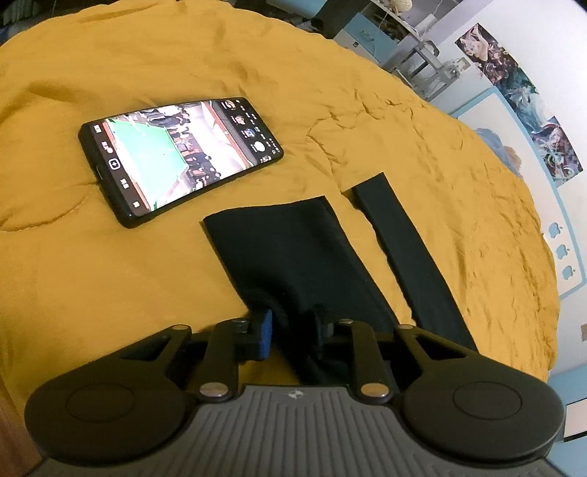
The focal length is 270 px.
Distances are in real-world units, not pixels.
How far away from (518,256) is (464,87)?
1.379 m

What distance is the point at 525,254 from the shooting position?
3.496 feet

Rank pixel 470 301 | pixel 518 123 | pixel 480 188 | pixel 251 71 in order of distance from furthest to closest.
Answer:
pixel 518 123 → pixel 480 188 → pixel 470 301 → pixel 251 71

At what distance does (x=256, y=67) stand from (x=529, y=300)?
1444 mm

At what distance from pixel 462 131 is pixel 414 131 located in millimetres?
627

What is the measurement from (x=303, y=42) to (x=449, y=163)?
53.8 cm

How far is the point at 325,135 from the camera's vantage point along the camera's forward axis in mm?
359

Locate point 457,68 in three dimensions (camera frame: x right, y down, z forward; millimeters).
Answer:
(1263, -1403, 1543)

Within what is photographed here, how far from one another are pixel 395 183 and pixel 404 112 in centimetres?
27.5

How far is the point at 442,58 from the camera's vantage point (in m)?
1.551

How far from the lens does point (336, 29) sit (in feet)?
5.729

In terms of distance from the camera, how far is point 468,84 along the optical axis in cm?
152.8

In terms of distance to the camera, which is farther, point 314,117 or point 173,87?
point 314,117

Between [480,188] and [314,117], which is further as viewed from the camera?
[480,188]

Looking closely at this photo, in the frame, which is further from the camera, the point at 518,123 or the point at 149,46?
the point at 518,123

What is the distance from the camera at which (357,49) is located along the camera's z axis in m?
1.679

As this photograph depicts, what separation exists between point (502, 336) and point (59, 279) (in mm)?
839

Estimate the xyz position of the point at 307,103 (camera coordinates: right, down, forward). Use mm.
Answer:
(17, -206, 357)

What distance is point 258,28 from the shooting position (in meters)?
0.333

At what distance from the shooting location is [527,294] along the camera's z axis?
97.1 centimetres

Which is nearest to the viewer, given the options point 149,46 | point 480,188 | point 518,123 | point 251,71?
point 149,46

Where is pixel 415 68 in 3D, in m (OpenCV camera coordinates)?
(0.873, -1.308, 1.576)

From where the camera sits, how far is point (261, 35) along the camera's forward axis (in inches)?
13.13
